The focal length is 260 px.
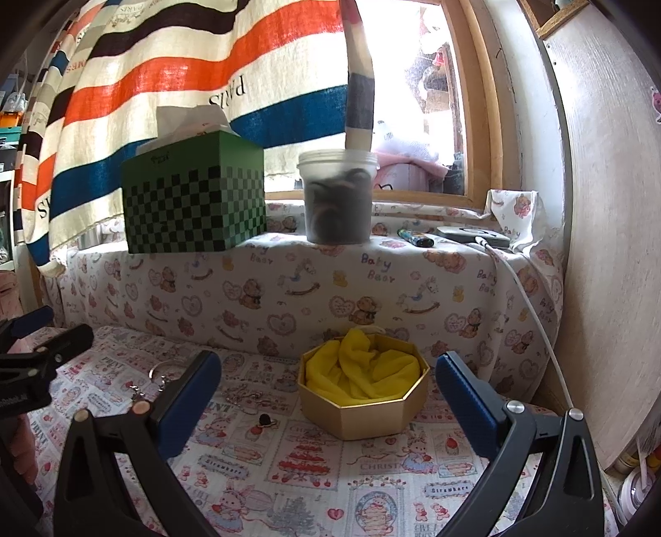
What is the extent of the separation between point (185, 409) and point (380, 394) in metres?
0.183

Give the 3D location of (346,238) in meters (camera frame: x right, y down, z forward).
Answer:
(0.018, -0.033, 0.276)

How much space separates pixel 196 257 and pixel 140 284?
0.129m

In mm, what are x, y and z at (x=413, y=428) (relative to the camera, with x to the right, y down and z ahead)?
(73, 139, 181)

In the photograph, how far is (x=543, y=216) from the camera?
0.234 metres

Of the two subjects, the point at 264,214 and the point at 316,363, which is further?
the point at 264,214

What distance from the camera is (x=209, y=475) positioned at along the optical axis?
0.413ft

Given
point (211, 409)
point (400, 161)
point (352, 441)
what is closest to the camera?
point (352, 441)

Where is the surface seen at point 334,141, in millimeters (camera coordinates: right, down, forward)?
(5, -159, 290)

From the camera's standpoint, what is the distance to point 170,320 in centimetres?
31.3

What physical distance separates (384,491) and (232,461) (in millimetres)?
116

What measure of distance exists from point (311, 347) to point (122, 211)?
1.031ft

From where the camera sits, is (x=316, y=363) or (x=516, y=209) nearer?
(x=316, y=363)

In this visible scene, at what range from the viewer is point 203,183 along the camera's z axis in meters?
0.232

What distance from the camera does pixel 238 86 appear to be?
0.928 ft

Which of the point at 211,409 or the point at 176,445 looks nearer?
the point at 176,445

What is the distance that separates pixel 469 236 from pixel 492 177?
0.171 meters

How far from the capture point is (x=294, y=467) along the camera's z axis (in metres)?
0.147

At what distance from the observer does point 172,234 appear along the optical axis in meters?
0.253

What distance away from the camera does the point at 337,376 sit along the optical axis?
0.243m

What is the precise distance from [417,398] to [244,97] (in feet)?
1.380

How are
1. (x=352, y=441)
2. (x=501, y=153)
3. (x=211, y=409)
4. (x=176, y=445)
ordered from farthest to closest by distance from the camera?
(x=501, y=153) > (x=211, y=409) > (x=352, y=441) > (x=176, y=445)

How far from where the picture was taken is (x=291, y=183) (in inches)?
15.87
